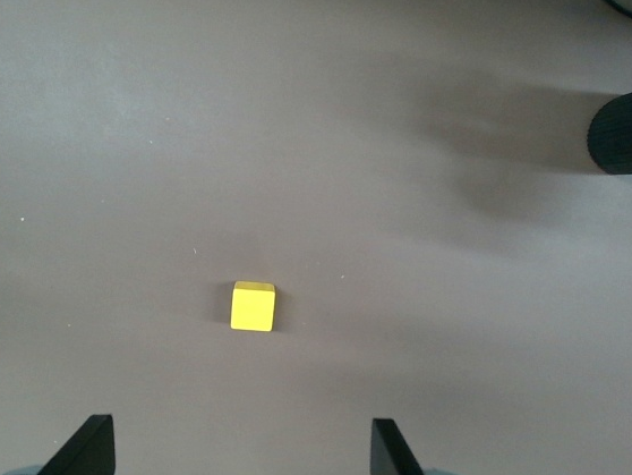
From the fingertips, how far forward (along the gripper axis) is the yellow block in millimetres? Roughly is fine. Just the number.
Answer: 357
